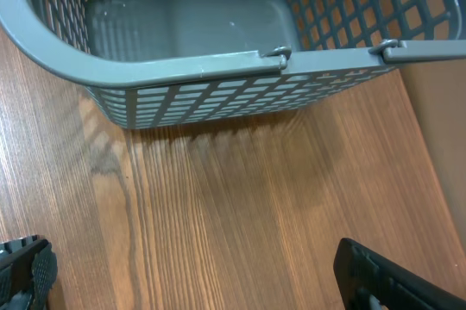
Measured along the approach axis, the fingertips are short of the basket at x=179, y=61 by 4.3 inches.
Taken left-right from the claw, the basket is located 0.4 inches to the left.
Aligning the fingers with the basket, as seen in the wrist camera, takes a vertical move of 1.9 inches up.
